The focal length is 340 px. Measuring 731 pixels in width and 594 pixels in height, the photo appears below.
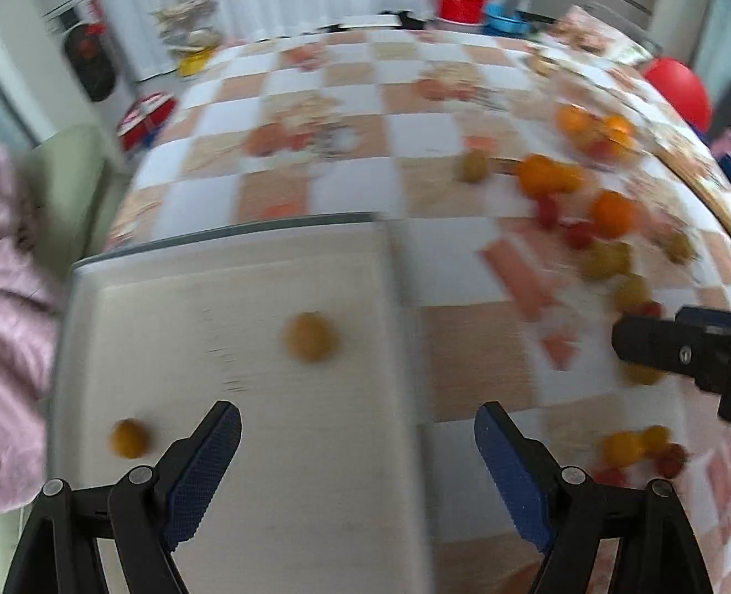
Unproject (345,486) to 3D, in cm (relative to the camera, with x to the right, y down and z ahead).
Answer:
(-0.9, 9.3, 14.9)

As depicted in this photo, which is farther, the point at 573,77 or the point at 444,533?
the point at 573,77

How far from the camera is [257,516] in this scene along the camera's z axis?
0.139 m

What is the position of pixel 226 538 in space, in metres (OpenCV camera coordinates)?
(-0.071, 0.123, 0.133)

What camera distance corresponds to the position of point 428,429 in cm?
16.4

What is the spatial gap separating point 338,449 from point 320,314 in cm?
7.5

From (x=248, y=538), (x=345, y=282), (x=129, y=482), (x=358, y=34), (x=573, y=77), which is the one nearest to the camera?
(x=129, y=482)

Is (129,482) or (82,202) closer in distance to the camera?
(129,482)

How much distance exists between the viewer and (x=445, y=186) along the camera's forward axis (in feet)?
0.782

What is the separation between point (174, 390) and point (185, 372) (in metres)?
0.013

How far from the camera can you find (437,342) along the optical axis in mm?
185

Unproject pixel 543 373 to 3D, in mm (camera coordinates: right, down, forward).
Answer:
(102, 42, 173)

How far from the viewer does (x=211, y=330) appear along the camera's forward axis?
185mm

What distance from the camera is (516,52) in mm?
366

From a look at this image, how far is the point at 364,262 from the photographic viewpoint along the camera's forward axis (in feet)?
0.678

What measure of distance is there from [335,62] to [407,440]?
0.408m

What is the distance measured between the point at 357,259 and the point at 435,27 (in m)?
2.226

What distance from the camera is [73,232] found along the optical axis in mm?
463

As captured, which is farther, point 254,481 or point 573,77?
point 573,77

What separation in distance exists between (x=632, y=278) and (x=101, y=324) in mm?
363

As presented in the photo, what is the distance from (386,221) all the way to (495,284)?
0.270ft

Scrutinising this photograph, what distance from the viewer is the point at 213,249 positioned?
19.2 cm

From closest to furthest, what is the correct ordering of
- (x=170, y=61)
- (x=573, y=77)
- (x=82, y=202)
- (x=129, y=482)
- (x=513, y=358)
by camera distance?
(x=129, y=482) → (x=513, y=358) → (x=573, y=77) → (x=82, y=202) → (x=170, y=61)
